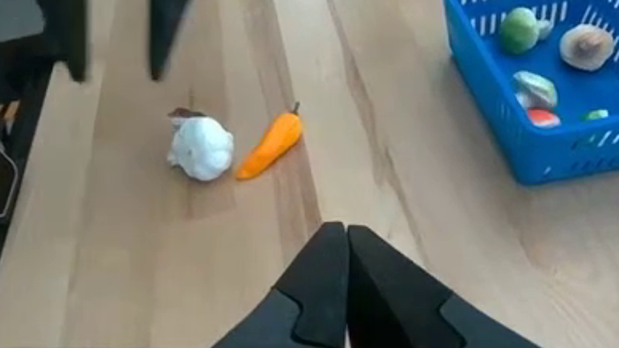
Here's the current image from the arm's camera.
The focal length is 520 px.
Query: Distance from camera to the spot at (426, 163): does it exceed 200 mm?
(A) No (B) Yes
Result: B
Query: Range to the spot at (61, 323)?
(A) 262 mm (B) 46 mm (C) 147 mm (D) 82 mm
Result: A
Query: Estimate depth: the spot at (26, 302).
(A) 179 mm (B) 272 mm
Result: B
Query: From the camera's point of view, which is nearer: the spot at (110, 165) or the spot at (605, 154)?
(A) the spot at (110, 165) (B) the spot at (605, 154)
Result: B
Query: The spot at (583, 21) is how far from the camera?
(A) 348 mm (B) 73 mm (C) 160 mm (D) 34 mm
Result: A
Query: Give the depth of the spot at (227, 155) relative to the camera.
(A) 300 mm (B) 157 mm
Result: A
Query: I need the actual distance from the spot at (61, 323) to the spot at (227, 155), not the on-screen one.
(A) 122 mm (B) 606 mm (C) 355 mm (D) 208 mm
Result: A
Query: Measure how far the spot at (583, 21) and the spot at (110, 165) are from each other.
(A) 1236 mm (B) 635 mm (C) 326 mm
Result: C
